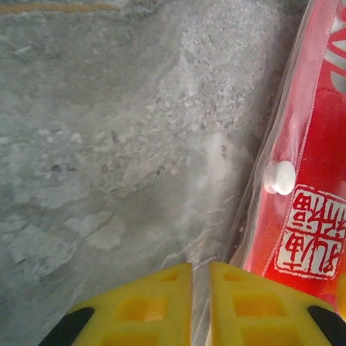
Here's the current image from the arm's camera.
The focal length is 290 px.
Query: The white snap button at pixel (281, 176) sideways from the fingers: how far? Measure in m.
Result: 0.029 metres right
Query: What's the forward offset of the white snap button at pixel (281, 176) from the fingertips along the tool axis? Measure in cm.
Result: Approx. 2.3 centimetres
